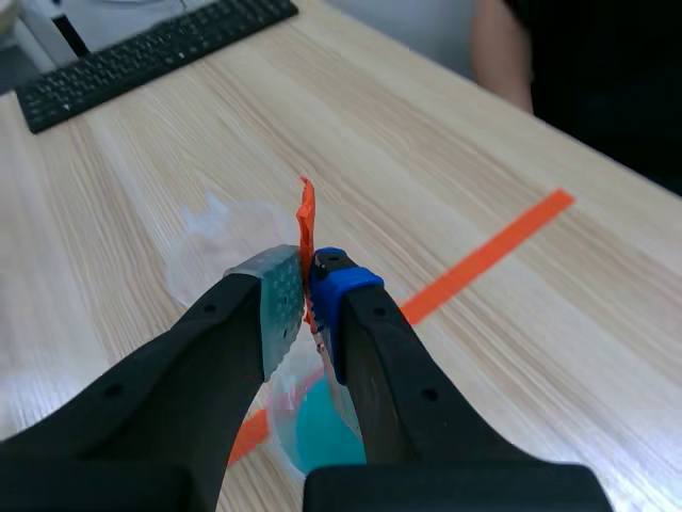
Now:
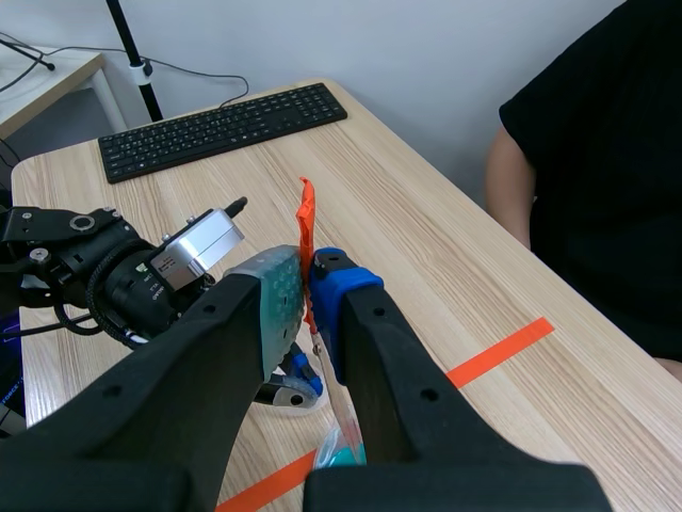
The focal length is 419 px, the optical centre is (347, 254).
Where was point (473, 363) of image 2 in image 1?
[479, 255]
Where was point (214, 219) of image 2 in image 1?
moved
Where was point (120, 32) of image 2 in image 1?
out of view
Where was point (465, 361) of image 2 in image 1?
[467, 253]
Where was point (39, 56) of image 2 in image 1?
out of view
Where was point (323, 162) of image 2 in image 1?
[275, 66]
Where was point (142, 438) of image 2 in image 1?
on the gripper
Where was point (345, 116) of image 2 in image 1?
[296, 12]
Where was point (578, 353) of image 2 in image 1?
[610, 223]
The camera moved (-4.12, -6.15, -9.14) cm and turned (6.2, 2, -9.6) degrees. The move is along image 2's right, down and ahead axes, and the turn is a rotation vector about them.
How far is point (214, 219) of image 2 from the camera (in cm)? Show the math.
Match in image 1: it moved, so can't triangulate
Depth ≈ 24.2 cm
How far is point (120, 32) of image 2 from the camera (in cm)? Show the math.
Match in image 1: out of view, so can't triangulate
Depth ≈ 70.7 cm
